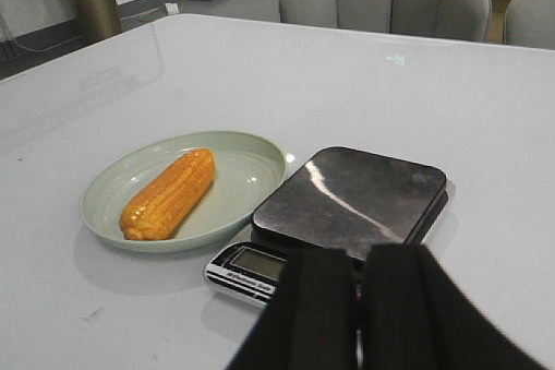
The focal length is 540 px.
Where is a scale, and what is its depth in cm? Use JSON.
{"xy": [352, 201], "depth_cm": 46.2}
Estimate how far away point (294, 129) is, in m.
0.672
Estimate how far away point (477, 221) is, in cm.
48.7
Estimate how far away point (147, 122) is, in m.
0.720
